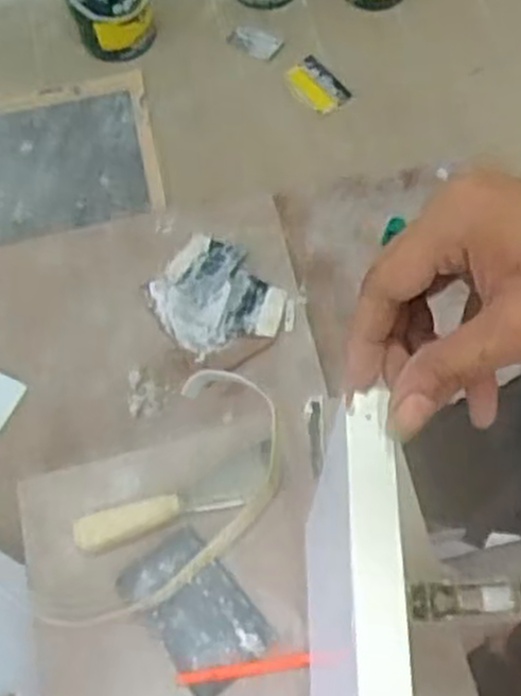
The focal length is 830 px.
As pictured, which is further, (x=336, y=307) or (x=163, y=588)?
(x=336, y=307)

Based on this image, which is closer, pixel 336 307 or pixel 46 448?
pixel 46 448

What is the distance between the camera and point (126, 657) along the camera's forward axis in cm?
65.4

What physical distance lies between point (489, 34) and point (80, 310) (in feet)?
3.843

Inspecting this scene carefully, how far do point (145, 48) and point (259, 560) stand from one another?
4.780 ft

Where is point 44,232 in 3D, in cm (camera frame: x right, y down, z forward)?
(-41.2, -22.7, 167.1)

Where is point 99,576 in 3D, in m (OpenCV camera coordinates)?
(-0.120, 0.173, 0.674)

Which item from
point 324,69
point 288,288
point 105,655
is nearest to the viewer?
point 105,655

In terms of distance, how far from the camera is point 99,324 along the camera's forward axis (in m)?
1.769

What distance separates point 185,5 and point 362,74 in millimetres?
430

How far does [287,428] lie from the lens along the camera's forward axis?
707mm

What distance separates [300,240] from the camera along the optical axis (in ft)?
5.482

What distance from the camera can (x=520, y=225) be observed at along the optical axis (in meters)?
0.294

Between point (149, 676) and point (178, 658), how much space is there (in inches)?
0.93

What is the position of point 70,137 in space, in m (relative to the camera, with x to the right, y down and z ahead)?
(-0.397, -0.450, 1.812)

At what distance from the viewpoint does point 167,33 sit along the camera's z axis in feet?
6.093

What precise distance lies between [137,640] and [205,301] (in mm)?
950

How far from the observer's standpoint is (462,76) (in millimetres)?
1947

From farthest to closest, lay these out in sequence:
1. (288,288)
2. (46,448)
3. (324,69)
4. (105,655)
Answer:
(324,69) → (288,288) → (46,448) → (105,655)

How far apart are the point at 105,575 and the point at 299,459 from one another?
0.564 feet

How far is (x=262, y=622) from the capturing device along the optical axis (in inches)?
26.09

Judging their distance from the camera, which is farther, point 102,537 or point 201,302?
point 201,302

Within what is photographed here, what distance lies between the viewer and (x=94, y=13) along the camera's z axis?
5.681 feet
